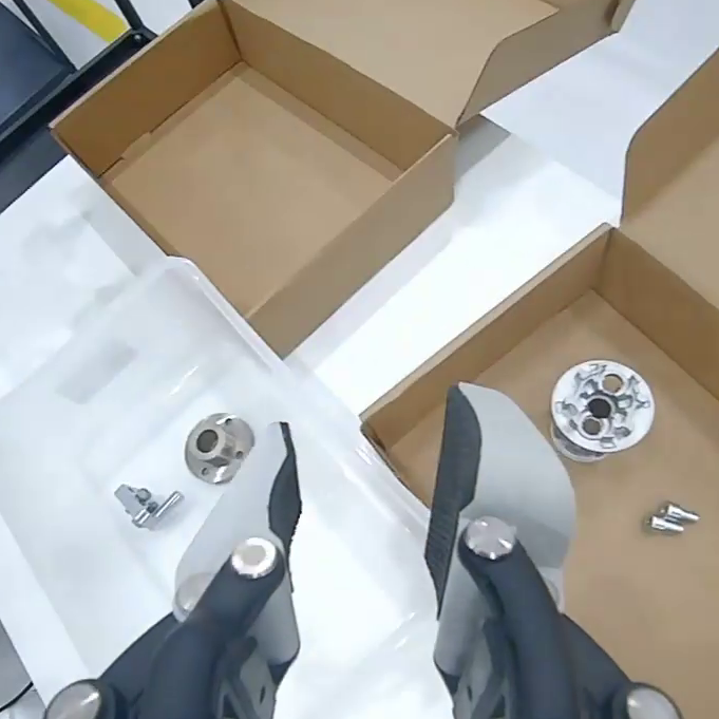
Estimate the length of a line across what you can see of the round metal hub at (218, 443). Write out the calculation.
Actual size ≈ 5.5 cm
Edge pixels: (198, 477), (235, 416)
Size in the image = √((235 − 198)² + (477 − 416)²) = 71 px
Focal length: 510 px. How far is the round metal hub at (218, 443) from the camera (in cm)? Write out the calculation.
Depth = focal length × actual size ÷ size in the image = 510 × 5.5 ÷ 71 = 39.5 cm
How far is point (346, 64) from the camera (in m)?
0.417
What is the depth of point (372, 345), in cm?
40.9
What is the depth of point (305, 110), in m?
0.501
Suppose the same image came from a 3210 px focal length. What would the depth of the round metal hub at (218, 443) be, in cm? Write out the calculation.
Depth = focal length × actual size ÷ size in the image = 3210 × 5.5 ÷ 71 = 248.7 cm
